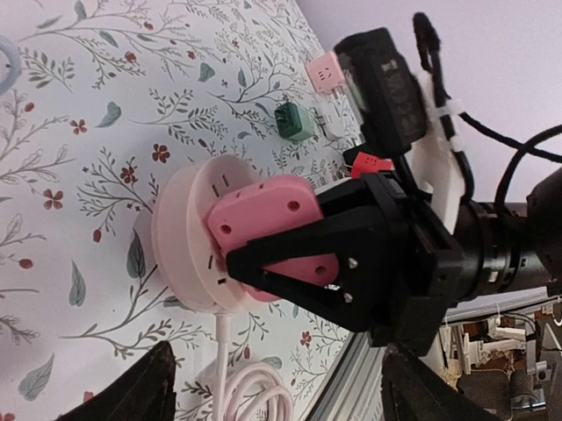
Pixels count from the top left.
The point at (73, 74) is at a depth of 0.17 meters.
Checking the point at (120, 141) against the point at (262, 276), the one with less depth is the point at (262, 276).
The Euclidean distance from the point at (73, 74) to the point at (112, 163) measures 0.08 meters.
